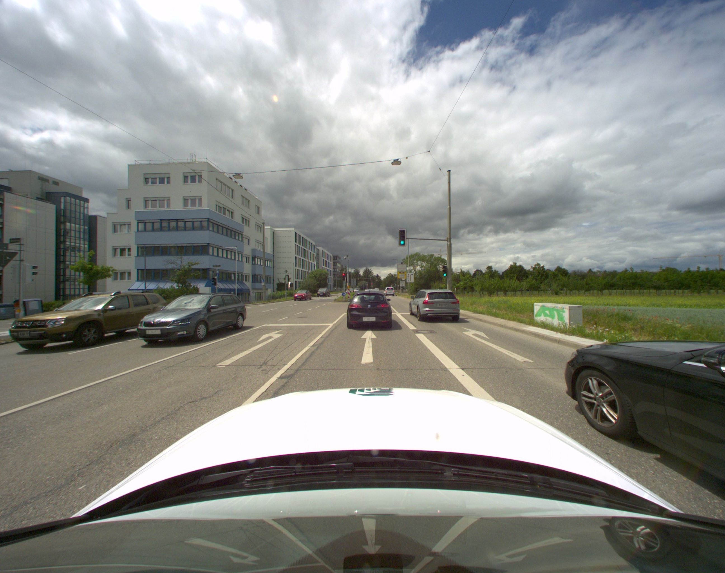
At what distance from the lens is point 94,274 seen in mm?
31930

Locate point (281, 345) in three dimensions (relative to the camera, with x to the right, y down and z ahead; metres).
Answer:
(-2.32, 1.63, 7.35)

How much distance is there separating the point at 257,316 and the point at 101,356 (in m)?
8.97

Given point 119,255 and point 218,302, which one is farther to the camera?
point 119,255

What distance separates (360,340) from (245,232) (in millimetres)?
51855

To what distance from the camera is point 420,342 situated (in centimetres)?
749

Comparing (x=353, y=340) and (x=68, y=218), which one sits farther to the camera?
(x=68, y=218)

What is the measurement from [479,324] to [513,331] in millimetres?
1820

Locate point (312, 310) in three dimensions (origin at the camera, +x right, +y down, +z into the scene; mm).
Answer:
(-3856, 1794, 19033)

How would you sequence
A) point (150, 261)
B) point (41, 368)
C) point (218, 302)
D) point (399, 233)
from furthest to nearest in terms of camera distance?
point (150, 261) → point (399, 233) → point (218, 302) → point (41, 368)

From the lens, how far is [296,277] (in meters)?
79.3

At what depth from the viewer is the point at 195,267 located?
131 feet

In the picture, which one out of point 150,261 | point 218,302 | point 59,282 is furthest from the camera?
point 59,282

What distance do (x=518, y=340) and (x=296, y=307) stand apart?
1928 centimetres

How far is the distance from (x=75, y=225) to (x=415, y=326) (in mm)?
69192

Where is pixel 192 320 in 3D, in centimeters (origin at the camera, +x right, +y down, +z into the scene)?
(-542, 108, 839)

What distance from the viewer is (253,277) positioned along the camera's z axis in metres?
60.0

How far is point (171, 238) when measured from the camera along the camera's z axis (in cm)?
4025

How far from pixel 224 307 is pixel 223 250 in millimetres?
39222

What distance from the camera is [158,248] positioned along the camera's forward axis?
40.4m

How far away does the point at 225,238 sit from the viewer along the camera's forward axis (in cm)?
4440

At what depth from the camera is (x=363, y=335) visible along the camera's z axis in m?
8.84

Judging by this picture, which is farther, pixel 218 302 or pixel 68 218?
pixel 68 218
